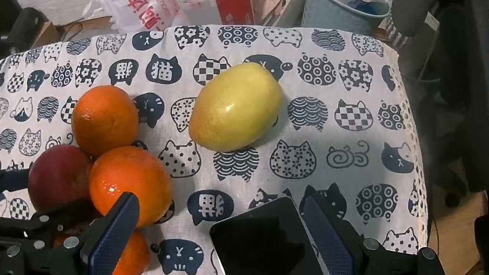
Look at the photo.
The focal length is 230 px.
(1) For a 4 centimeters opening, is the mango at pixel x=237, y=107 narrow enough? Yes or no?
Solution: no
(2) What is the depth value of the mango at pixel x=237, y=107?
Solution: Somewhere near 6.1 inches.
